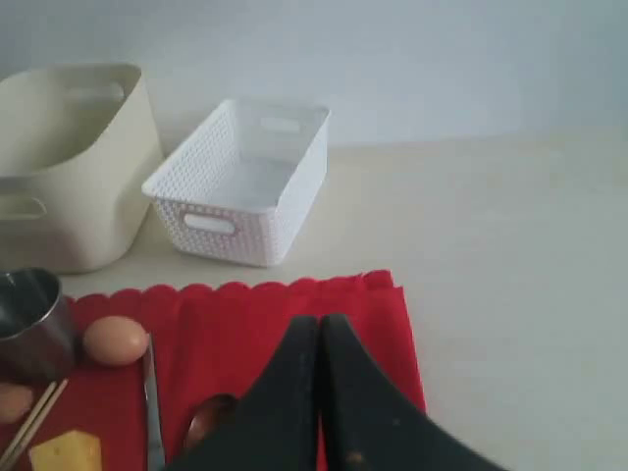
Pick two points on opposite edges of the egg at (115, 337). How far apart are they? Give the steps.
Real size ≈ 4.1 cm
Edges: (115, 316), (115, 365)
Size in pixels = 365 - 316 = 49 px
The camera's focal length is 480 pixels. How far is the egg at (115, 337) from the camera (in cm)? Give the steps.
Distance from the camera = focal length · real size / size in pixels = 480 · 4.1 / 49 = 40.2 cm
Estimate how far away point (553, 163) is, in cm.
61.3
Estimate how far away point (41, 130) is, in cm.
63.4
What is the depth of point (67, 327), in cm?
40.9
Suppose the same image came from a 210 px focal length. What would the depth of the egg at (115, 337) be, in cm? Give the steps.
Distance from the camera = focal length · real size / size in pixels = 210 · 4.1 / 49 = 17.6 cm
